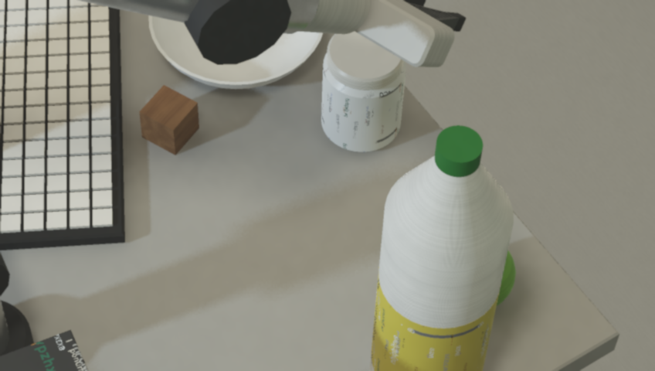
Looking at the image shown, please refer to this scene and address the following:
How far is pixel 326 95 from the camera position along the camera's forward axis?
4.521ft

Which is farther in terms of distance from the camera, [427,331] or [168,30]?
[168,30]

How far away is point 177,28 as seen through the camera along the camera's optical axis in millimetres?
1477

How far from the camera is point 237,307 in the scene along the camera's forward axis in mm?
1319

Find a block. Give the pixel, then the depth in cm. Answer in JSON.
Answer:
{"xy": [169, 120], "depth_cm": 138.5}

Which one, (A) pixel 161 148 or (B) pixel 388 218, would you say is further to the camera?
(A) pixel 161 148

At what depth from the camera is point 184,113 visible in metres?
1.390

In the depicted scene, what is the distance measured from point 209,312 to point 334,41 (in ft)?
0.822

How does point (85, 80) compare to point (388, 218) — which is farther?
point (85, 80)

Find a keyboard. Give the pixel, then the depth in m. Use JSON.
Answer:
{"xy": [60, 124], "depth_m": 1.404}

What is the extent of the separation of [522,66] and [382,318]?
142.9cm

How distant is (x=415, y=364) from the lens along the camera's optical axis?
3.867 ft

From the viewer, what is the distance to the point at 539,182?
2414 millimetres

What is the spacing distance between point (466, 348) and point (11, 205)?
422 millimetres

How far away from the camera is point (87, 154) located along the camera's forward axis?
138.9 centimetres

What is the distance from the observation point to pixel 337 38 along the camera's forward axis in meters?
1.360

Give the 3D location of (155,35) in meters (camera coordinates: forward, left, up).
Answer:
(1.437, 0.153, 0.133)

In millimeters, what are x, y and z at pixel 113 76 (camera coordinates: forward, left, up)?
(1441, 192, 97)

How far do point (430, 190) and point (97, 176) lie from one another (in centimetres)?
41.4
